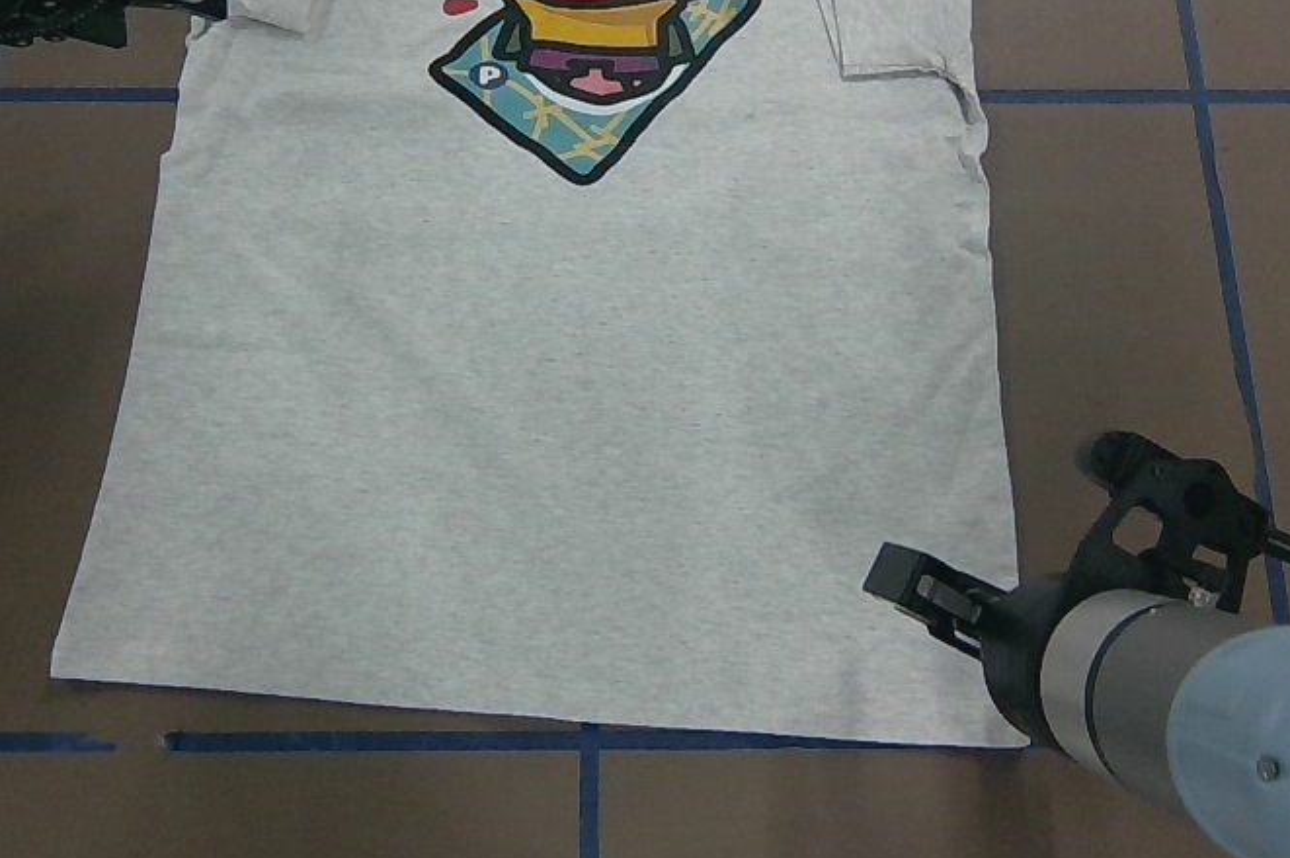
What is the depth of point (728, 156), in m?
0.881
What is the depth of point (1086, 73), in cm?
90.8
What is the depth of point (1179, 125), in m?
0.899
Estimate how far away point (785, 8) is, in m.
0.924
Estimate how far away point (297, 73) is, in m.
0.901
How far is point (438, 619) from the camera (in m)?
0.778
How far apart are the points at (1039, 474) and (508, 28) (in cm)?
44.3
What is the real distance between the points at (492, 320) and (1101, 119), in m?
0.420
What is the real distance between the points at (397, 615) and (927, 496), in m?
0.316
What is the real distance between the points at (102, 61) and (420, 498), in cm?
36.6
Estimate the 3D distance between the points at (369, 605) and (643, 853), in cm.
20.2
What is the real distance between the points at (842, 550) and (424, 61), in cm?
41.2
